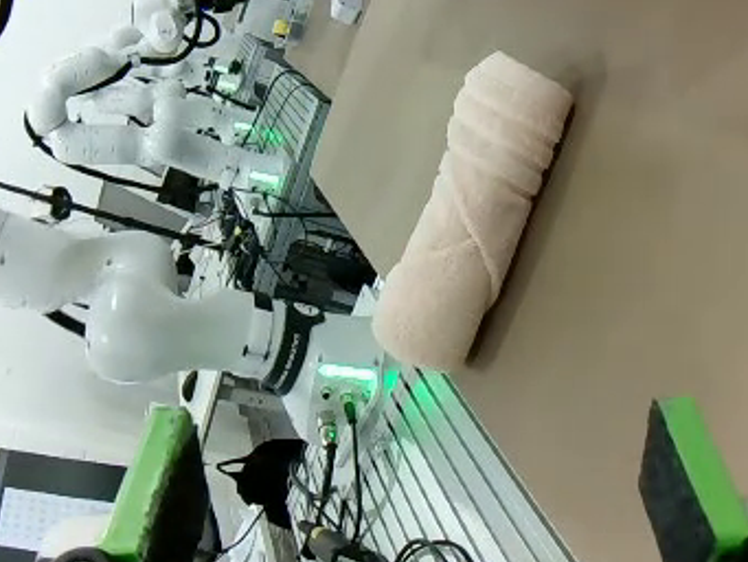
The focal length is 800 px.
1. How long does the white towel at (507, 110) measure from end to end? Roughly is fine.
0.21 m
